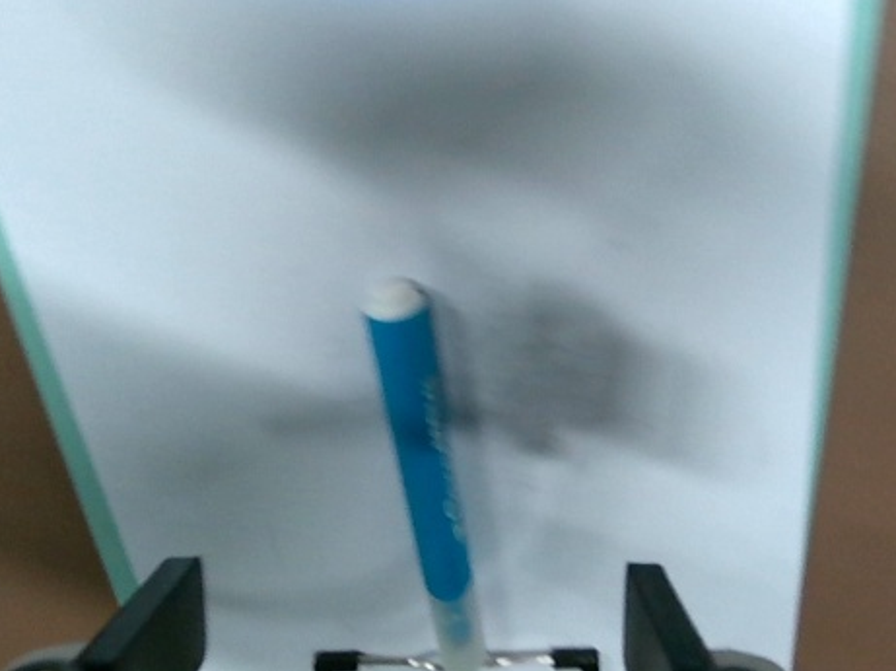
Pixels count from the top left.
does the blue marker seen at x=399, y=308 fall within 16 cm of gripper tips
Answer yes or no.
Yes
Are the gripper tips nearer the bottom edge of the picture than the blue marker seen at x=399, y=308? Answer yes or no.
Yes
